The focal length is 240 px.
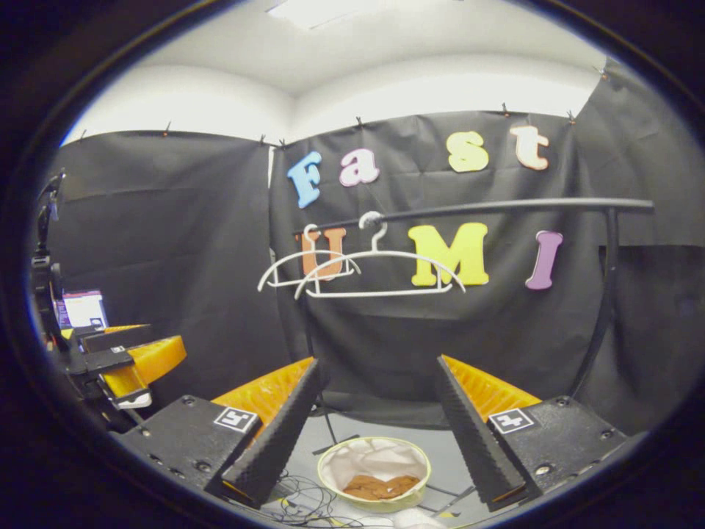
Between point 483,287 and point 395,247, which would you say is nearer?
point 483,287

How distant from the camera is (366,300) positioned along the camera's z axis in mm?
1118

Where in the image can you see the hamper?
(374,446)

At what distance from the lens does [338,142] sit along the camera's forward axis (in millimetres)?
1228

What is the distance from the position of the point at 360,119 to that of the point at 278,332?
1.59m

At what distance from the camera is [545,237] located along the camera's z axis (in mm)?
769

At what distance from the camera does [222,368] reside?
1.08 meters

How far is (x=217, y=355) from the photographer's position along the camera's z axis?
106.5 centimetres

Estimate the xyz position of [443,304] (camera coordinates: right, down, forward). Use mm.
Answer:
(409, 205, 984)

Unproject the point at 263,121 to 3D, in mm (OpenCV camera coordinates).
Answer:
(-828, -1415, 1590)

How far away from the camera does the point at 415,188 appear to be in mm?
1042

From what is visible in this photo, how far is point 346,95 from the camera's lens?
60.71 inches

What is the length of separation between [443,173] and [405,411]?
1.41 m

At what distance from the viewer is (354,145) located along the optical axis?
1.18 m

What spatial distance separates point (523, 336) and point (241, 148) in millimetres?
1971

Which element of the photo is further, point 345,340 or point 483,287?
point 345,340

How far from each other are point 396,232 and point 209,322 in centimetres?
110.9
